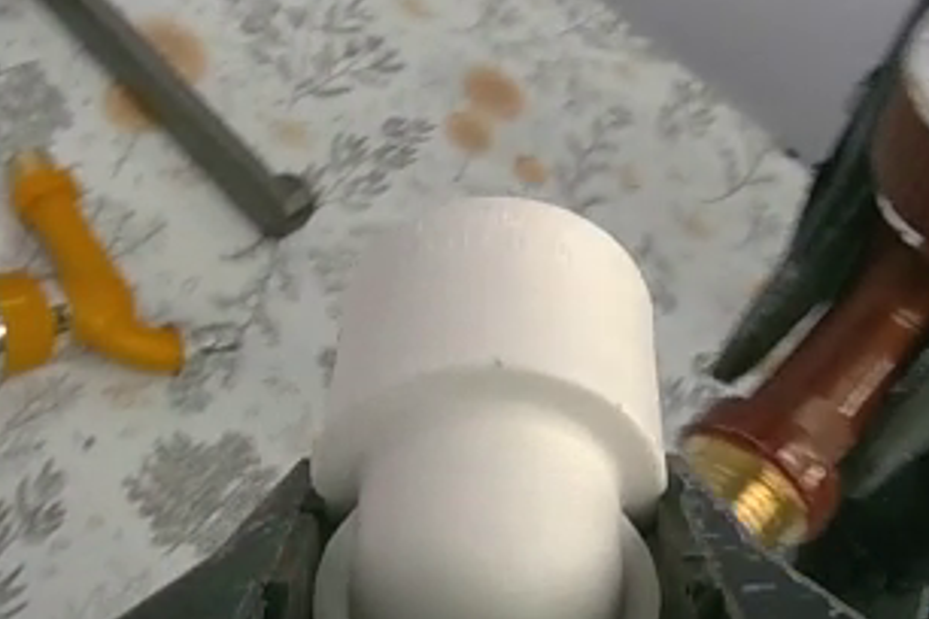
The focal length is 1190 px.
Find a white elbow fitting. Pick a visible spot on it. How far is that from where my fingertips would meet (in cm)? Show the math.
Where the fingertips would meet: at (496, 488), depth ≈ 14.9 cm
White elbow fitting: at (490, 441), depth ≈ 11.3 cm
Forward = object depth - fingertip depth = 11.3 - 14.9 = -3.6 cm
Right of the fingertips ≈ 0.0 cm
Down from the fingertips ≈ -0.9 cm
Distance = √(forward² + right² + down²) = √((-3.6)² + 0.0² + (-0.9)²) = 3.7 cm
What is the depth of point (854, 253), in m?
0.21
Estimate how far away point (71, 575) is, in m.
0.42
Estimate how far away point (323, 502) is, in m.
0.13
